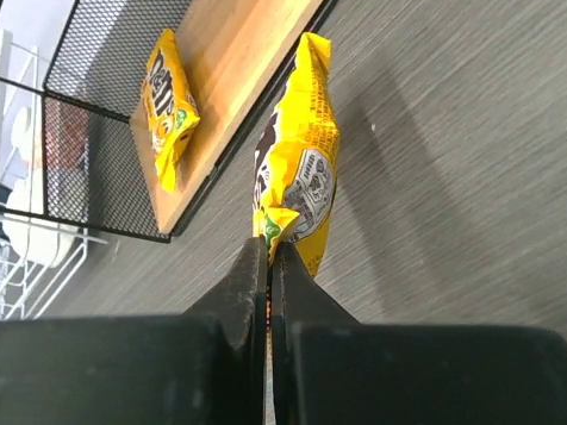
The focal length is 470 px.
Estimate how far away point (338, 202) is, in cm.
24.0
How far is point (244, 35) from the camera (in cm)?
31.4
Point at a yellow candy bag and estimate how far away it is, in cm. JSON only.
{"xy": [297, 151], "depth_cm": 15.4}
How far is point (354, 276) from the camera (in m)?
0.223
